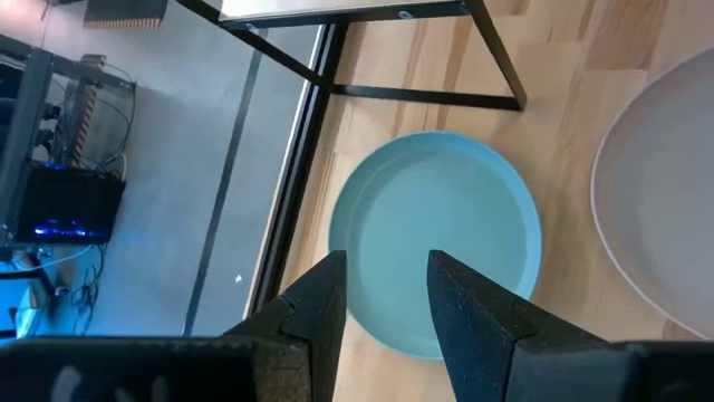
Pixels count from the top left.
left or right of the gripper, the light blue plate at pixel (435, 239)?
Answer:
Confirmed: right.
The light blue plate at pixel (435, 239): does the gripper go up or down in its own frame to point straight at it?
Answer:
You'd move down.
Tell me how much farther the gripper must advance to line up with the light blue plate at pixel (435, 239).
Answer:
Something like 18.5cm.
